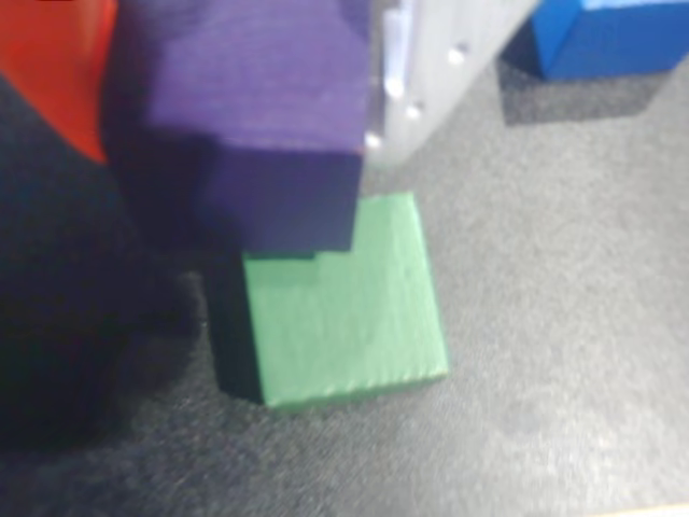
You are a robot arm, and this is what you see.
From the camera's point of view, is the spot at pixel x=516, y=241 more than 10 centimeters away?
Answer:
Nope
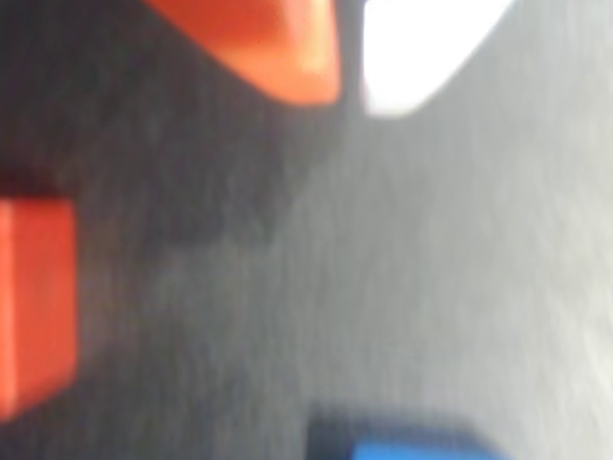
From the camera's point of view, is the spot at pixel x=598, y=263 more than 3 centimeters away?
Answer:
Yep
